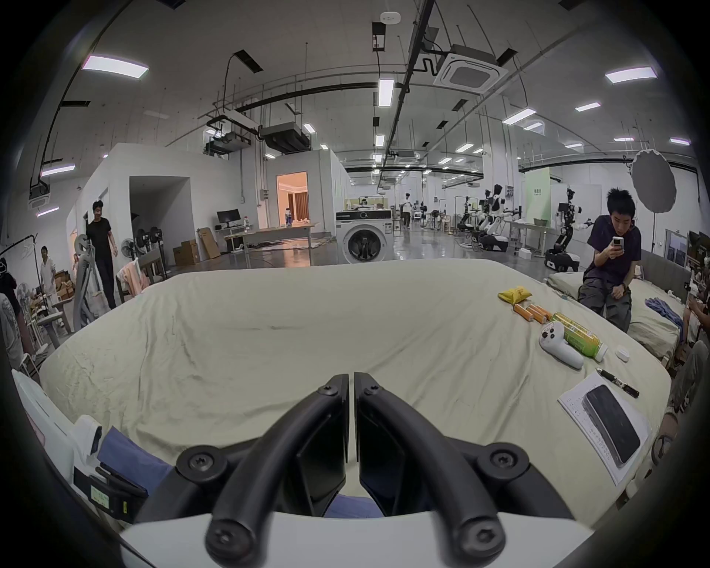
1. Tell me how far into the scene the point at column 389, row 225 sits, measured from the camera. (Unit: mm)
Close to 2082 mm.
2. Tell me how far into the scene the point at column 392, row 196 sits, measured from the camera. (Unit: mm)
Close to 7182 mm.
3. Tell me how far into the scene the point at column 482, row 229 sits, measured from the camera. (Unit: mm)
Close to 4677 mm.
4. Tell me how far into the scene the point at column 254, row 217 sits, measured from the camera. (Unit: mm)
Close to 6073 mm.
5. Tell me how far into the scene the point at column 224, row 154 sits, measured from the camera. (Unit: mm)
Close to 5157 mm.
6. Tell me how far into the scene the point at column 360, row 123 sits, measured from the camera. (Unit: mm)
Close to 7010 mm.
